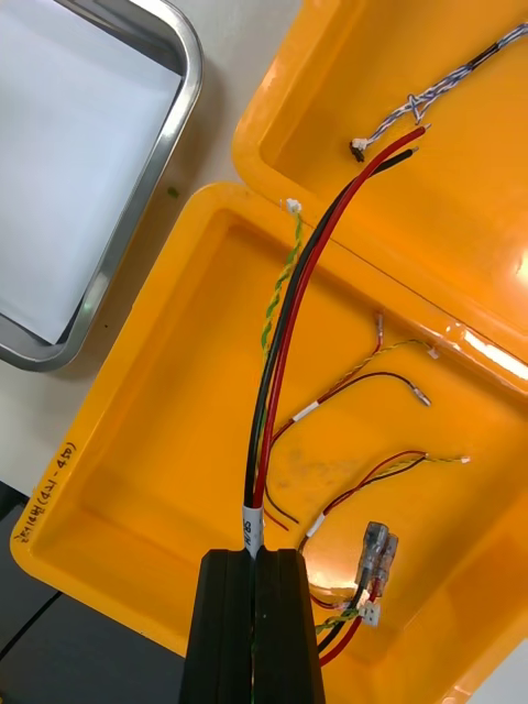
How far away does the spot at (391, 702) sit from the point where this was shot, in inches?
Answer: 13.8 in.
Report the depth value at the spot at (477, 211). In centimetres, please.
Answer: 29.6 cm.
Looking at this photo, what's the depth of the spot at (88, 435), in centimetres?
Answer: 28.2 cm.
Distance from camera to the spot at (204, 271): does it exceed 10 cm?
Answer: Yes.
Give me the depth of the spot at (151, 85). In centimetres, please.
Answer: 29.0 cm.
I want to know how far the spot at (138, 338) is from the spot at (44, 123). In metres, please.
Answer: 0.172 m.
